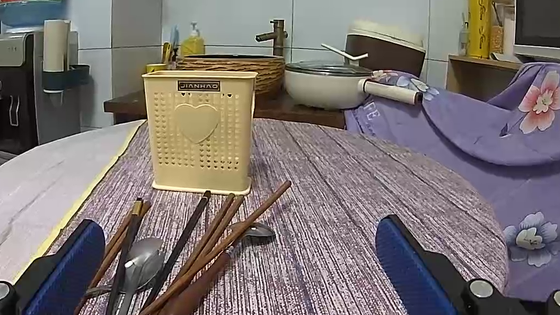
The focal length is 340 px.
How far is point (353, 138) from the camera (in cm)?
70.0
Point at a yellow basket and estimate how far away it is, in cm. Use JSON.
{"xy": [200, 115], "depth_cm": 41.4}
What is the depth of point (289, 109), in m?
1.009
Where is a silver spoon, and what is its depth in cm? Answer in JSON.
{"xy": [145, 252], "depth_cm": 27.5}
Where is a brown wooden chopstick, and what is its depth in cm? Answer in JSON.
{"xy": [179, 284], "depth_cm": 24.2}
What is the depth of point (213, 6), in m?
1.418
